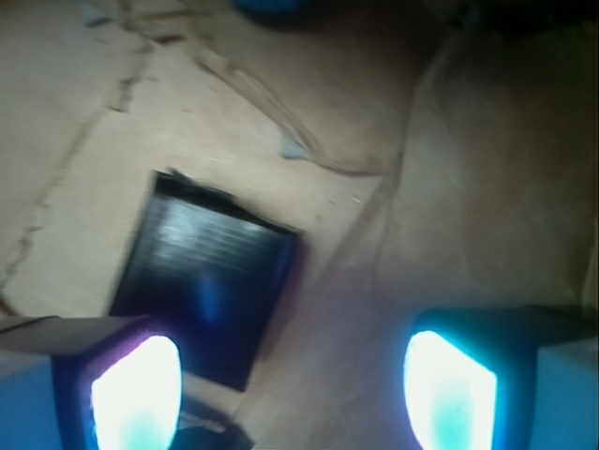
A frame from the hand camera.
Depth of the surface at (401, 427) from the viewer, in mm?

Measured from the camera, the surface at (401, 427) is 105 millimeters away.

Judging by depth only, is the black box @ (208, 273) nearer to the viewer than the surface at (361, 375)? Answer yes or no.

yes

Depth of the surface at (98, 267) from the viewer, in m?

From the lens, the surface at (98, 267) is about 0.098 meters away.

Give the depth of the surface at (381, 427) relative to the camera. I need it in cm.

The camera is separated from the surface at (381, 427) by 10.5 centimeters.

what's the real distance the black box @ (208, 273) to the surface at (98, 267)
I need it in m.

The Euclidean distance from the black box @ (208, 273) to the surface at (98, 267) measures 0.044 meters.

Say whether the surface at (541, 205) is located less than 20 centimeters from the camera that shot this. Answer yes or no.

yes

